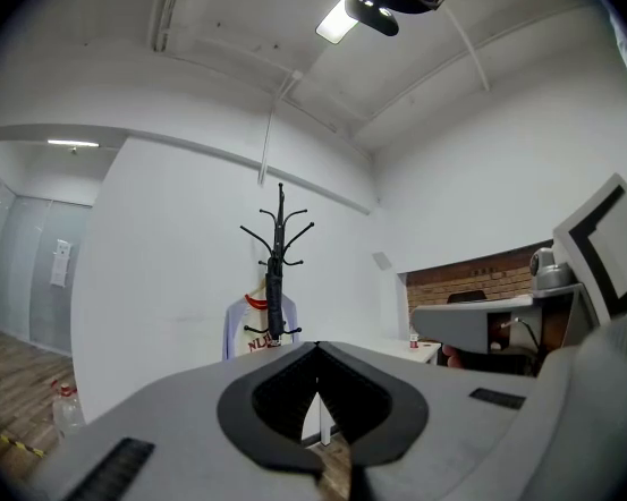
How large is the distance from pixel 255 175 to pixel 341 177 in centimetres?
99.7

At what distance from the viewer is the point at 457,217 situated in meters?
1.344

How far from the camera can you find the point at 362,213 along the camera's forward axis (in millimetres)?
2002

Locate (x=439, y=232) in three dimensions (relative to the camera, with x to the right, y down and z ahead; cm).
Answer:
(125.2, -17.9, 147.0)

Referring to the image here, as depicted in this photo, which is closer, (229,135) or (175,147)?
(175,147)

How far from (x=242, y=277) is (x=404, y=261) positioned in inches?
62.84

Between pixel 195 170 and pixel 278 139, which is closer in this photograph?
pixel 195 170

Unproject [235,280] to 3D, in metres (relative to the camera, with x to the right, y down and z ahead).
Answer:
(-0.484, 0.185, 0.997)

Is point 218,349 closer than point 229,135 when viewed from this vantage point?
Yes

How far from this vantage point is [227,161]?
1177 millimetres

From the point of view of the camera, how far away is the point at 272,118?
1.463 meters

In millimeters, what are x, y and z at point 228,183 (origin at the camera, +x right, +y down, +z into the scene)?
(-625, -497, 1140)

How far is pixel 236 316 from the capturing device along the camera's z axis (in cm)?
65.7

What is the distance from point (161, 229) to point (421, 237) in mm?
2178

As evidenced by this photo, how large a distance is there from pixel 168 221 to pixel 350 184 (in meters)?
1.801

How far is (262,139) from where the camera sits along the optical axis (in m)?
1.356

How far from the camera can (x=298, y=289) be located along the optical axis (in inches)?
48.64

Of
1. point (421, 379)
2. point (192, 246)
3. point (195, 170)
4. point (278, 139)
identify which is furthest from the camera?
point (278, 139)

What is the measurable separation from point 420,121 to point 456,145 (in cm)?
72.8

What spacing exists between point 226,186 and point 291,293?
2.985ft

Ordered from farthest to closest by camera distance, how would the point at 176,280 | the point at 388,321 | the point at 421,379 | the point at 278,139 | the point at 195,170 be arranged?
the point at 388,321 > the point at 278,139 > the point at 195,170 > the point at 176,280 > the point at 421,379

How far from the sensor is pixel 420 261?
5.205 feet

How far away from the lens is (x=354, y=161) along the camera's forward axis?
2128 mm
